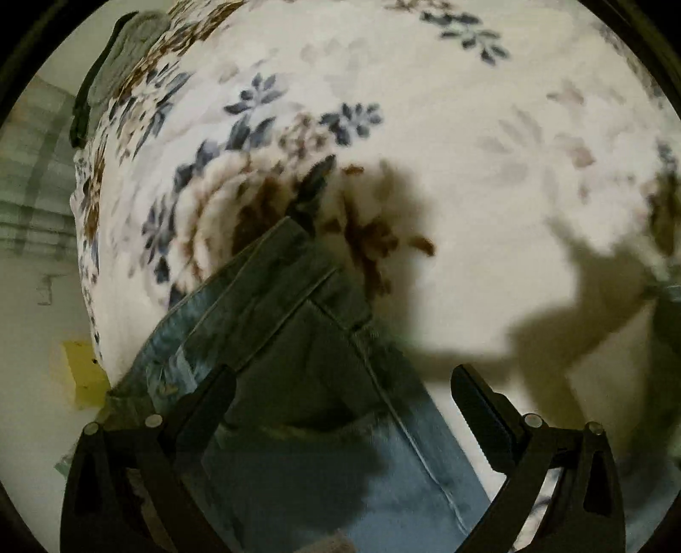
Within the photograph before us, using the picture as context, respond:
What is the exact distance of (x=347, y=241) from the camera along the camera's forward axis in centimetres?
12.2

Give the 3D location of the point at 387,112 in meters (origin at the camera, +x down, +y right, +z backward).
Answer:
(-0.095, 0.023, -0.117)

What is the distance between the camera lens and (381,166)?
0.12m

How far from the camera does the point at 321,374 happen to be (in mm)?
124

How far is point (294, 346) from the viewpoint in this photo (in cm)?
12.7

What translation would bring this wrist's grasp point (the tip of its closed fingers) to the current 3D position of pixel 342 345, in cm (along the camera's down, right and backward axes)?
(-0.8, -0.1, 0.8)

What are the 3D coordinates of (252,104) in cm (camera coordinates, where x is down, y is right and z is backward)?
(-12.3, -6.1, -13.4)

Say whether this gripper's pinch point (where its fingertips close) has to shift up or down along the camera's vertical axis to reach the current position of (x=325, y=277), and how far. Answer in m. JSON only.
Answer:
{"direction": "up", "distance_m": 0.040}

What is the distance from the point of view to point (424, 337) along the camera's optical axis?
4.52 inches

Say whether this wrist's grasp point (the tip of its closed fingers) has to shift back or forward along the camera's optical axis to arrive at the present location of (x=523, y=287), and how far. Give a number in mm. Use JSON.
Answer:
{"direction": "back", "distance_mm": 27}

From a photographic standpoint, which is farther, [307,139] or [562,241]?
[307,139]

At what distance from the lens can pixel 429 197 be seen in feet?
0.37

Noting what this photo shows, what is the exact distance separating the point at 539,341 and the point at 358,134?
0.14 metres

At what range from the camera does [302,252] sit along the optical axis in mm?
127

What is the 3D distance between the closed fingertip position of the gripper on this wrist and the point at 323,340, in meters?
0.01

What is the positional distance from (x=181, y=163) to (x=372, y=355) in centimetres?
18.4

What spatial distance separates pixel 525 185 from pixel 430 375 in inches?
4.22

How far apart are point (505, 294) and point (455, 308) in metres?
0.03

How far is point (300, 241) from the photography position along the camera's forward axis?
12.8cm

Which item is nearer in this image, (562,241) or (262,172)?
(562,241)

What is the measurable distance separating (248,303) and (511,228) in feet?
0.45

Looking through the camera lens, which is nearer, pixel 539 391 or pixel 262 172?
pixel 539 391

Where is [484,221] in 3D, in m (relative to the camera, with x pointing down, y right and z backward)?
(-0.032, 0.066, -0.108)

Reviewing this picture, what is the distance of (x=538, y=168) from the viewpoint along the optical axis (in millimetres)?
99

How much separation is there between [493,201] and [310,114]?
0.363 ft
